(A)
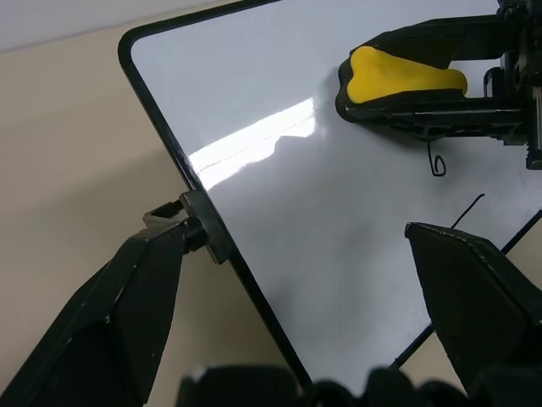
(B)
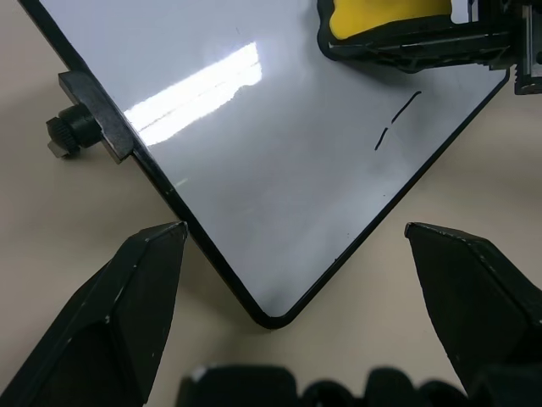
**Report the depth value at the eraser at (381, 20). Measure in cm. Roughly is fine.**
15

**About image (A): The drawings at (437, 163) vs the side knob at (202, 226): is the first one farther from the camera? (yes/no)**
yes

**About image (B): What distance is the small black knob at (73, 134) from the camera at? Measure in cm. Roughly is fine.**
10

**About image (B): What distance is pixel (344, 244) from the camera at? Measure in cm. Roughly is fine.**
16

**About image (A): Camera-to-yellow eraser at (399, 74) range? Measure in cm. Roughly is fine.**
17

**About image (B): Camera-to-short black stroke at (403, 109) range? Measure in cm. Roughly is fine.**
19

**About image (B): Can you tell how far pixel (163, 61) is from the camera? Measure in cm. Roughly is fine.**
12

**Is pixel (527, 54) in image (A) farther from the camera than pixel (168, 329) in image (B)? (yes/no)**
yes

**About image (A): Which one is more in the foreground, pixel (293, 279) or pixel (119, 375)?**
pixel (119, 375)

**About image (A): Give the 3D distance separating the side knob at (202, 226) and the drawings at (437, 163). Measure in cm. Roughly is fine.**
14

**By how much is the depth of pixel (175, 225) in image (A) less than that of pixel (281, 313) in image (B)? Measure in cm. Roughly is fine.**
4

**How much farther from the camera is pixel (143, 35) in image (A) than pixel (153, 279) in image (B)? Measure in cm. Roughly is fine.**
6

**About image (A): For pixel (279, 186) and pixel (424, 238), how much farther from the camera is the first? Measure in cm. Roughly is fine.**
5

